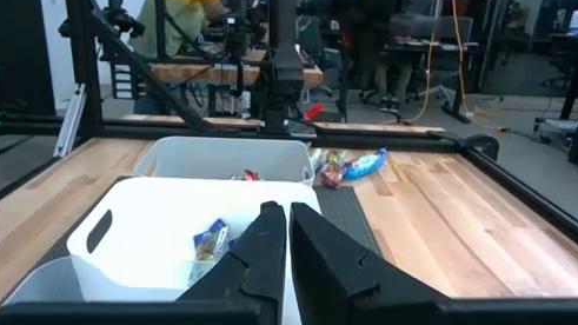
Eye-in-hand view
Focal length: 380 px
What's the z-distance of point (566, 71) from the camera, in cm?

Around 452.0 cm.

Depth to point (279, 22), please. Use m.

0.672 m, roughly.

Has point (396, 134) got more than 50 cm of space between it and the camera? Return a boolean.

true

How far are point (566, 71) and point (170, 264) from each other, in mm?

Approximately 5383 mm.

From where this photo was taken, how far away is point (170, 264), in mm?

I'd estimate 370 mm.

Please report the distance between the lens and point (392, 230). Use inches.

Maybe 18.8 in.

